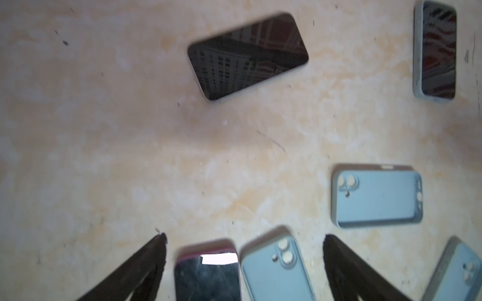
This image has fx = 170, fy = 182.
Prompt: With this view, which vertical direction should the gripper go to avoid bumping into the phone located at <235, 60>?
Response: down

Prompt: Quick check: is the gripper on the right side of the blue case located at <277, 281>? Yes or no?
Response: No.

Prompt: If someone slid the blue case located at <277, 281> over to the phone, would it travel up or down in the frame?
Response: up

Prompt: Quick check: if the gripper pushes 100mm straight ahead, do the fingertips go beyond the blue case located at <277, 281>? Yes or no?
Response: Yes.

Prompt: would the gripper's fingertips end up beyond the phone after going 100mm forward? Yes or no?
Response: No.

